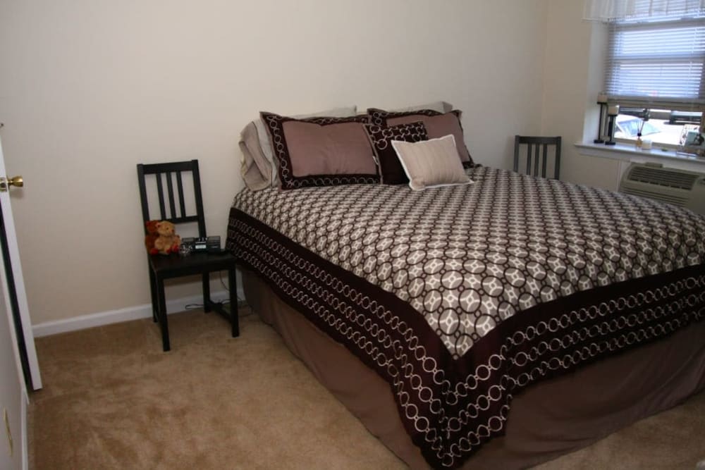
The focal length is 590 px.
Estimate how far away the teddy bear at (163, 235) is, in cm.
298.4
